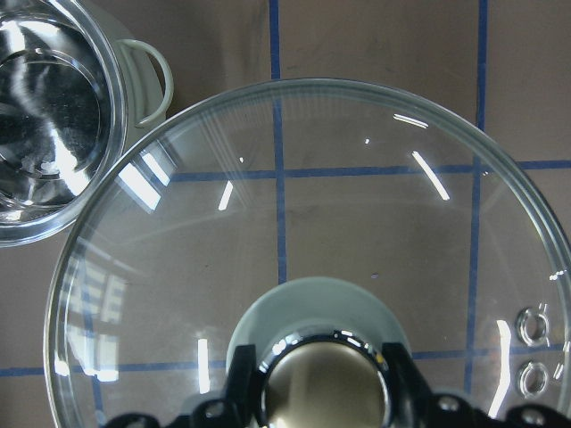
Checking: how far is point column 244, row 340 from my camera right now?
6.1 inches.

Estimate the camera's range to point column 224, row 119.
8.8 inches.

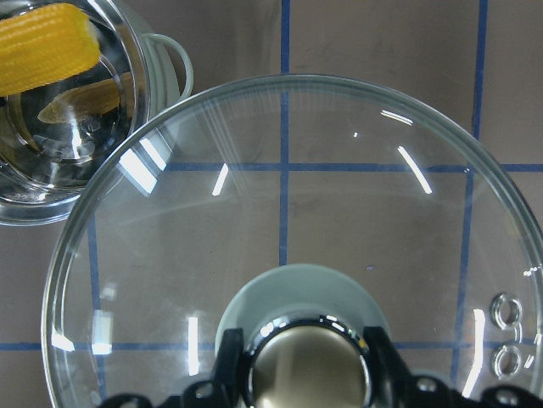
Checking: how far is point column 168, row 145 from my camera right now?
8.6 inches.

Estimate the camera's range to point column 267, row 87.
8.3 inches.

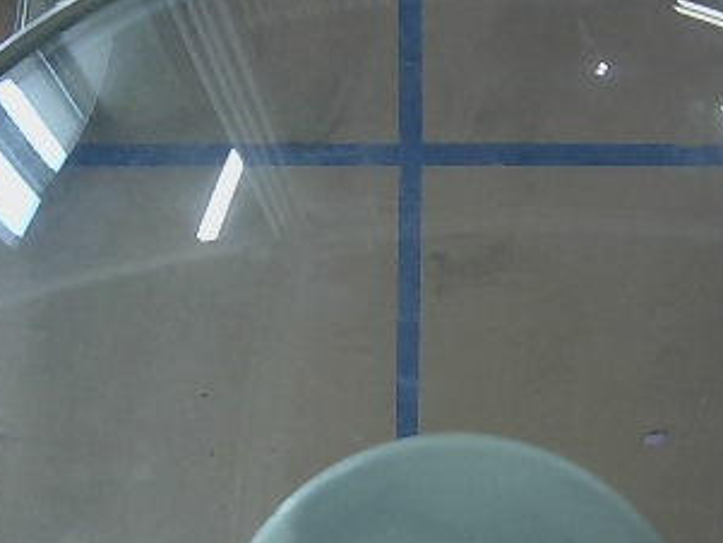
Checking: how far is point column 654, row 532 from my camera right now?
6.4 inches.

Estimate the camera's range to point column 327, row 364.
16.9 inches.

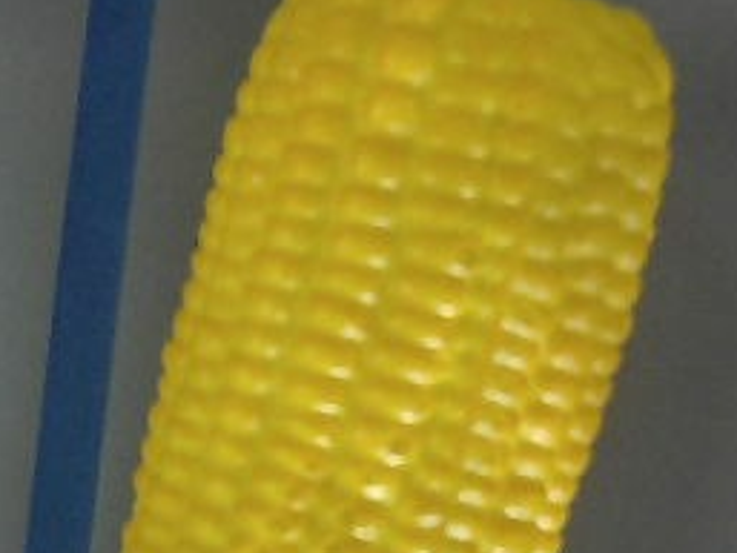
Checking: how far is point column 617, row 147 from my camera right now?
5.8 inches.

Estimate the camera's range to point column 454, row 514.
5.6 inches.

